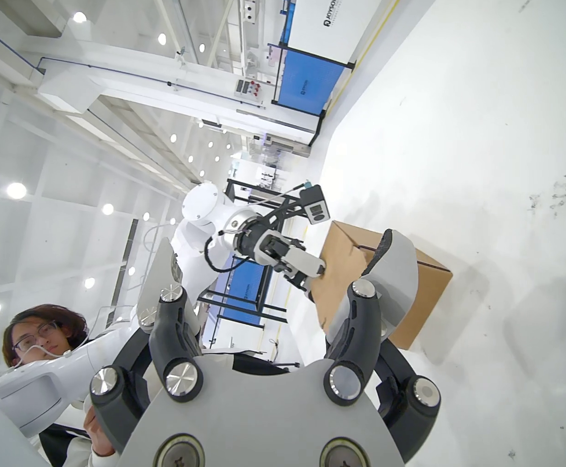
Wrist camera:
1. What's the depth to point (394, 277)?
0.1 meters
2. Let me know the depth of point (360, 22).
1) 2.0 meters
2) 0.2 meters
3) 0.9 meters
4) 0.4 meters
1)
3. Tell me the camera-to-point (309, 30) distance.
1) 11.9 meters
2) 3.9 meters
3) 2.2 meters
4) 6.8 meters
3)
